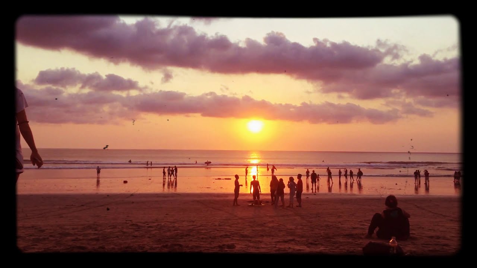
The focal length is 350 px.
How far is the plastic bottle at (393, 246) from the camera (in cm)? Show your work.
Edges: (391, 237), (395, 253)
True size ≈ 32.4 cm
Size in the image = √((395 − 391)² + (253 − 237)²) = 16 px
Distance from the camera = focal length × true size / size in the image = 350 × 32.4 / 16 = 708.8 cm
